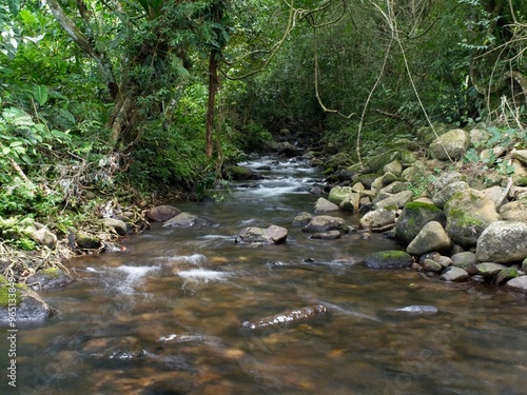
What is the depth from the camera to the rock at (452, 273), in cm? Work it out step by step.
Edges: (440, 274), (469, 275)
Real span across the line of sight ≈ 30.6 cm
Span in pixels = sqrt((469 - 440)^2 + (275 - 274)^2) = 29 px
Focal length ≈ 470 px
Depth = focal length * real span / span in pixels = 470 * 30.6 / 29 = 495.9 cm
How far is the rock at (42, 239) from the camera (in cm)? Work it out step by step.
Edges: (32, 232), (56, 243)
Real span across the line of sight ≈ 30.5 cm
Span in pixels = sqrt((56 - 32)^2 + (243 - 232)^2) = 26 px
Depth = focal length * real span / span in pixels = 470 * 30.5 / 26 = 551.3 cm
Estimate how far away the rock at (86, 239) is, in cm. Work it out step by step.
Edges: (75, 236), (101, 245)
Real span across the line of sight ≈ 34.7 cm
Span in pixels = sqrt((101 - 75)^2 + (245 - 236)^2) = 28 px
Depth = focal length * real span / span in pixels = 470 * 34.7 / 28 = 582.5 cm
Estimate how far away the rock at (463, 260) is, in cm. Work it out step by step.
Edges: (451, 259), (475, 259)
Real span across the line of sight ≈ 28.4 cm
Span in pixels = 475 - 451 = 24 px
Depth = focal length * real span / span in pixels = 470 * 28.4 / 24 = 556.2 cm
